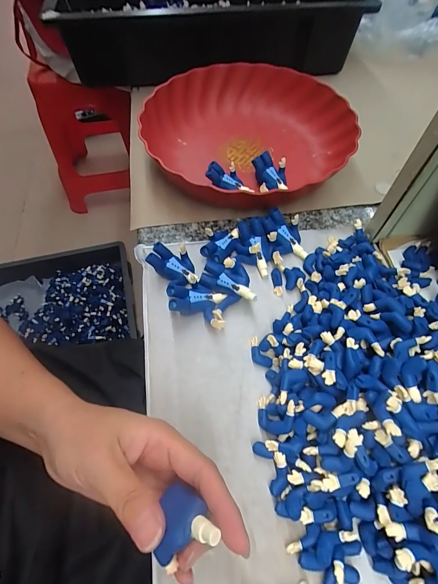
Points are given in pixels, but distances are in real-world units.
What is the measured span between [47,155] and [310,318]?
4.638 feet

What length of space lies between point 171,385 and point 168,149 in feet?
1.000

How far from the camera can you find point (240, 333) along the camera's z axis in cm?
26.8

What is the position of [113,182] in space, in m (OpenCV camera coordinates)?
(-0.440, -0.456, 1.258)

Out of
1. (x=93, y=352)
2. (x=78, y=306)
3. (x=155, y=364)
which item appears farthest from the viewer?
(x=78, y=306)

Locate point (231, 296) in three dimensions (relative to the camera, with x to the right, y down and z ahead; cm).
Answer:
(1.1, 0.4, 27.2)

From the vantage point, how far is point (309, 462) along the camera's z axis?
0.671 feet

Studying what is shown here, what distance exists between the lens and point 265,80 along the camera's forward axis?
0.414m

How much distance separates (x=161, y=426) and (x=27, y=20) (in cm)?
117.2

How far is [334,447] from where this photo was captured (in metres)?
0.198

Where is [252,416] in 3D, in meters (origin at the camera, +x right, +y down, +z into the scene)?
(0.026, 0.096, 0.234)

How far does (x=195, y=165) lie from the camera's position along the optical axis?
411 mm

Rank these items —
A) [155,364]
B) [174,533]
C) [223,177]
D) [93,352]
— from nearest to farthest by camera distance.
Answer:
[174,533], [155,364], [223,177], [93,352]

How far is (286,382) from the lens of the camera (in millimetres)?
221

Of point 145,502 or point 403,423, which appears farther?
point 403,423

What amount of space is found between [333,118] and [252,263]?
0.223 meters

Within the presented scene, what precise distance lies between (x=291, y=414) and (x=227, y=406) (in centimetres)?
5.1

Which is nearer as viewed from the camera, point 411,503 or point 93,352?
point 411,503

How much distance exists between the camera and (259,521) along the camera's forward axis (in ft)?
0.659

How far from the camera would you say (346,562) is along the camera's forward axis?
189mm

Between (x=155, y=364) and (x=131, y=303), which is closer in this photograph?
(x=155, y=364)

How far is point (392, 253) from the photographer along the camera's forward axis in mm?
293

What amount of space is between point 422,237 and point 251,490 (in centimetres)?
27.3
